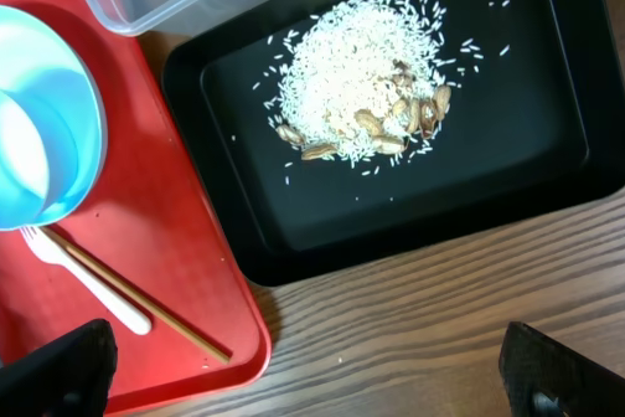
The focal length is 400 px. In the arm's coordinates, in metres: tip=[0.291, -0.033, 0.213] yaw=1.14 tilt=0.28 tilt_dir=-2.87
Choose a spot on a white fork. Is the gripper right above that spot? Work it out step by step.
White fork: at (45, 248)
Spot straight below the gripper: (361, 177)
Offset right in the picture ≈ -0.288 m
Offset up in the picture ≈ -0.078 m
Picture right, in the arm's axes = (cos(yaw), sin(yaw)) = (cos(1.14), sin(1.14)) = (0.418, 0.909)
Picture up, in the arm's axes = (-sin(yaw), cos(yaw)) = (-0.909, 0.418)
Move = offset right × picture right + offset up × picture up = -0.288 × (0.418, 0.909) + (-0.078) × (-0.909, 0.418) = (-0.049, -0.294) m
New position = tip + move = (0.291, -0.033) + (-0.049, -0.294) = (0.242, -0.327) m
Length of the move = √((-0.049)² + (-0.294)²) = 0.298 m
Lined up (within 0.02 m)? 0.298 ≥ 0.02, so no
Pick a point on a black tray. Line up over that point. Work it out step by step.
Black tray: at (536, 154)
Spot straight below the gripper: (361, 177)
Offset right in the picture ≈ 0.120 m
Offset up in the picture ≈ 0.021 m
Picture right, in the arm's axes = (cos(yaw), sin(yaw)) = (cos(1.14), sin(1.14)) = (0.418, 0.909)
Picture up, in the arm's axes = (-sin(yaw), cos(yaw)) = (-0.909, 0.418)
Move = offset right × picture right + offset up × picture up = 0.120 × (0.418, 0.909) + 0.021 × (-0.909, 0.418) = (0.031, 0.118) m
New position = tip + move = (0.291, -0.033) + (0.031, 0.118) = (0.322, 0.085) m
Length of the move = √(0.031² + 0.118²) = 0.122 m
Already lined up (within 0.02 m)? 0.122 ≥ 0.02, so no
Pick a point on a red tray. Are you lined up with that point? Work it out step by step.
Red tray: at (144, 224)
Spot straight below the gripper: (361, 177)
Offset right in the picture ≈ -0.189 m
Offset up in the picture ≈ -0.052 m
Picture right, in the arm's axes = (cos(yaw), sin(yaw)) = (cos(1.14), sin(1.14)) = (0.418, 0.909)
Picture up, in the arm's axes = (-sin(yaw), cos(yaw)) = (-0.909, 0.418)
Move = offset right × picture right + offset up × picture up = -0.189 × (0.418, 0.909) + (-0.052) × (-0.909, 0.418) = (-0.032, -0.194) m
New position = tip + move = (0.291, -0.033) + (-0.032, -0.194) = (0.259, -0.227) m
Length of the move = √((-0.032)² + (-0.194)²) = 0.197 m
Lined up (within 0.02 m)? 0.197 ≥ 0.02, so no
